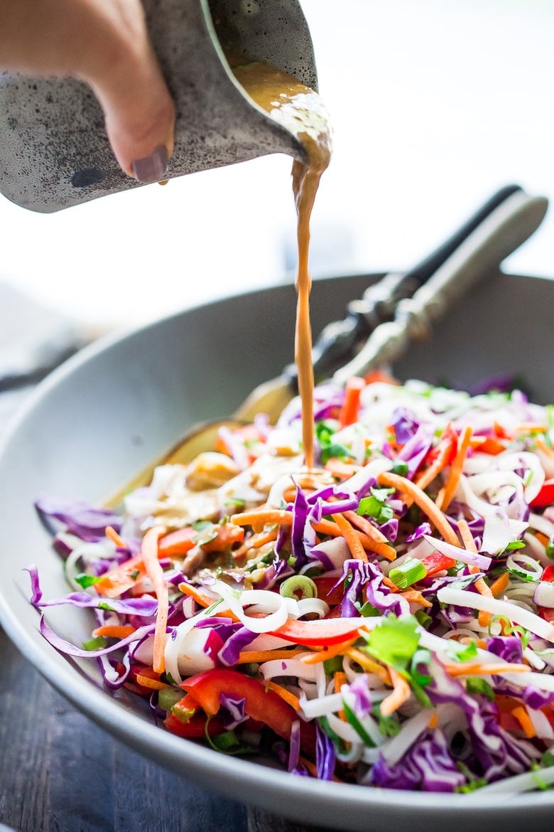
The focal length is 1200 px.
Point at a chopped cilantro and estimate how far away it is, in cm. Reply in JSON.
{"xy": [393, 641], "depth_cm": 38.9}
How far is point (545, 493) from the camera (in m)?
0.459
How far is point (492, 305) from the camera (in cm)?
59.7
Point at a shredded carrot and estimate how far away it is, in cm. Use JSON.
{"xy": [158, 591], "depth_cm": 43.9}
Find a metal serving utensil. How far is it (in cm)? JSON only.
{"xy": [393, 328], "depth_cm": 57.2}
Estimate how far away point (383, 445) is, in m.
0.485
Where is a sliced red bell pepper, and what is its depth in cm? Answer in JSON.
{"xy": [253, 702], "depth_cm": 40.7}
